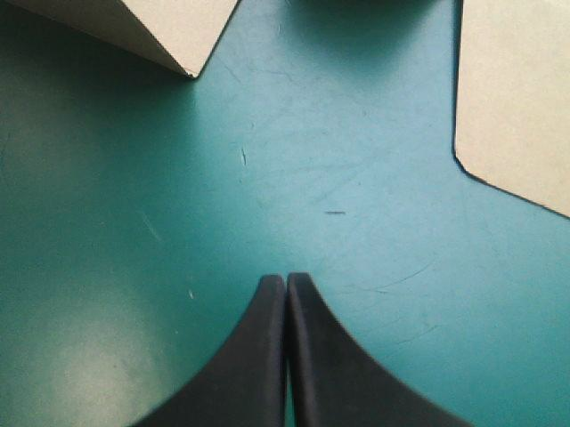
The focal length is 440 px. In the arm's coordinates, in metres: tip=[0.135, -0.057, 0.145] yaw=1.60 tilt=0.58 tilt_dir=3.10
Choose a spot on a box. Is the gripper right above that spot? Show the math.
Box: at (150, 26)
Spot straight below the gripper: (279, 299)
Error right in the image ≈ -0.046 m
Error up in the image ≈ 0.102 m
Image right, in the arm's axes = (cos(yaw), sin(yaw)) = (cos(1.60), sin(1.60)) = (-0.029, 1.000)
Image up, in the arm's axes = (-sin(yaw), cos(yaw)) = (-1.000, -0.029)
Move = error right * image right + error up * image up = -0.046 * (-0.029, 1.000) + 0.102 * (-1.000, -0.029) = (-0.101, -0.049) m
Target = tip + move = (0.135, -0.057) + (-0.101, -0.049) = (0.034, -0.106) m
Distance to move = sqrt((-0.101)^2 + (-0.049)^2) = 0.112 m
Lined up (within 0.02 m)? 0.112 >= 0.02, so no
